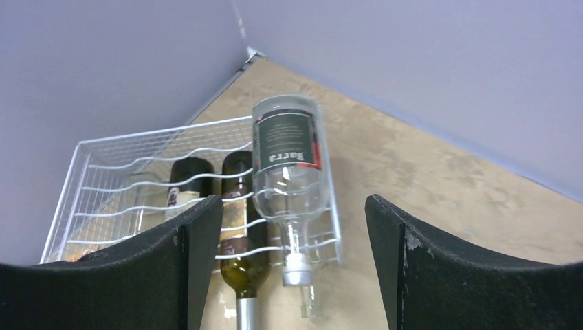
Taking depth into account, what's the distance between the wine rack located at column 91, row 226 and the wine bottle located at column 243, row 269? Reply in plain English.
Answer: Straight line: 252 mm.
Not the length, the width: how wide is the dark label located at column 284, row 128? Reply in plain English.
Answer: About 77 mm.
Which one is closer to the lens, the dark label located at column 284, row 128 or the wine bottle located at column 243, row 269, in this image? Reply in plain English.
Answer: The dark label is closest.
